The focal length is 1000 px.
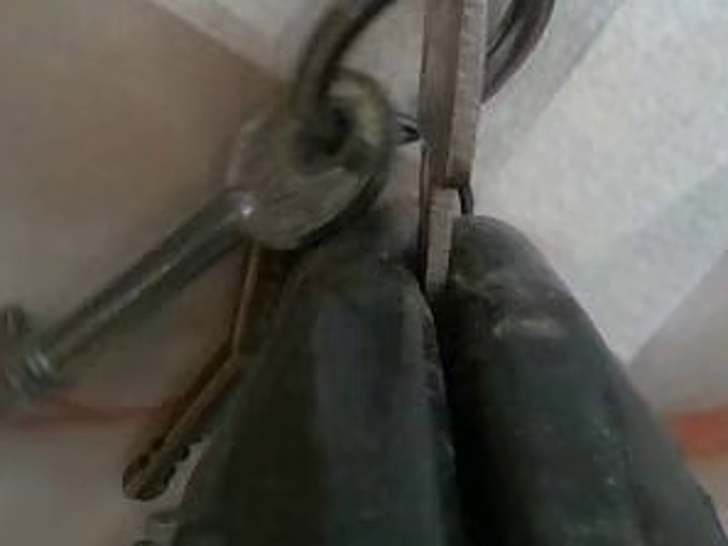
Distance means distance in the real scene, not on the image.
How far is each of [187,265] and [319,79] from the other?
2.7cm

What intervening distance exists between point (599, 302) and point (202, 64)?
0.203 feet

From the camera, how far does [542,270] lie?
0.099 meters

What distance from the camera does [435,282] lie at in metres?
0.101

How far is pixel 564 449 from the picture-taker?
0.212 feet

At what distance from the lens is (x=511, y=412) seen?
0.223 ft

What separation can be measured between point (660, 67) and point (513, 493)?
0.064 metres

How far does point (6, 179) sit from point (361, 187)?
0.128ft

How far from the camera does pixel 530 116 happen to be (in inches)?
4.33

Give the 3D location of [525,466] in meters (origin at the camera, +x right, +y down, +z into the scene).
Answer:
(0.010, 0.012, 0.064)

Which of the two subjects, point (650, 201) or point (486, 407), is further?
point (650, 201)

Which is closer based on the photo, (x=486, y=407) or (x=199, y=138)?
(x=486, y=407)

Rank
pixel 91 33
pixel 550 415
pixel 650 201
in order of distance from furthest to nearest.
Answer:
1. pixel 650 201
2. pixel 91 33
3. pixel 550 415

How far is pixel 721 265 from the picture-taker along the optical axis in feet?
0.426

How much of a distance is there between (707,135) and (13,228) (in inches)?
3.21

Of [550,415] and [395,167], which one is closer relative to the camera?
[550,415]

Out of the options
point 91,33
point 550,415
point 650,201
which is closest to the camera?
point 550,415

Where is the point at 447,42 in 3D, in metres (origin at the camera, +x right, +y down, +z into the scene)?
(0.008, -0.023, 0.094)

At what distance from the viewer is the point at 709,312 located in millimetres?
135

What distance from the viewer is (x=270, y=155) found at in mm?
107

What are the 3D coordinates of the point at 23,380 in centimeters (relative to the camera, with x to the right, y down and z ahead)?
(-4.2, 1.3, 12.1)

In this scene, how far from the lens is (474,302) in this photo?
91 millimetres

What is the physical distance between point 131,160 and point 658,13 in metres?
0.060
